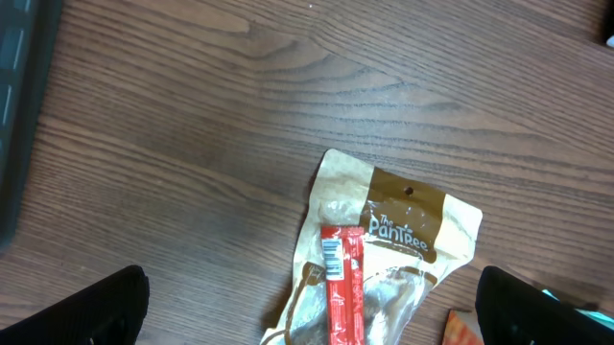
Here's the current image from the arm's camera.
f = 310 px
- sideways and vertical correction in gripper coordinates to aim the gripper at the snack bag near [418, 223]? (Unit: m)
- Move the gripper 0.092 m right and 0.078 m down.
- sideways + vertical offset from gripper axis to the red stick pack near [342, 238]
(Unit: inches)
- You'd move 1.1 in right and 3.2 in down.
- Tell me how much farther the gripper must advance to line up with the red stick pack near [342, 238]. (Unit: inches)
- 5.0 in from the fingertips.
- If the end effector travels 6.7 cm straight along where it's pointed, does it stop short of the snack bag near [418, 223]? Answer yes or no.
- Yes
